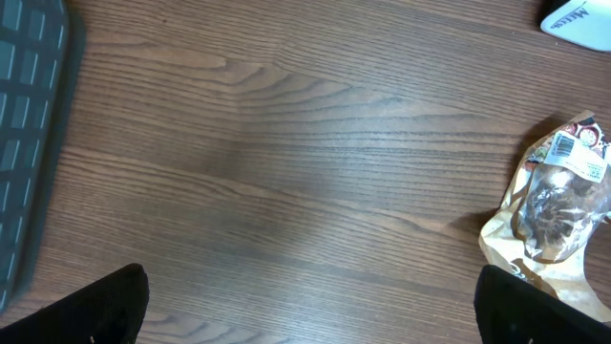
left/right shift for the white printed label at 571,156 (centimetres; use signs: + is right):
+26.1
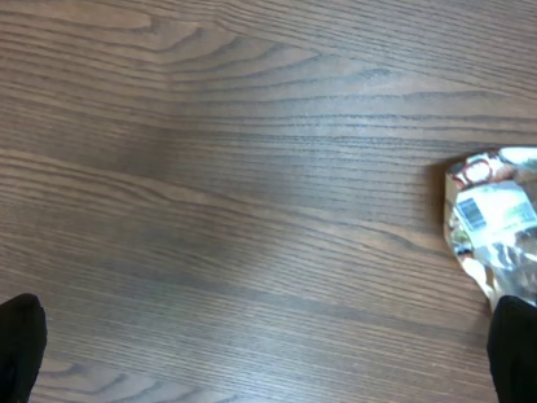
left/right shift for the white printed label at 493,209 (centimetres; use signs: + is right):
+16.9
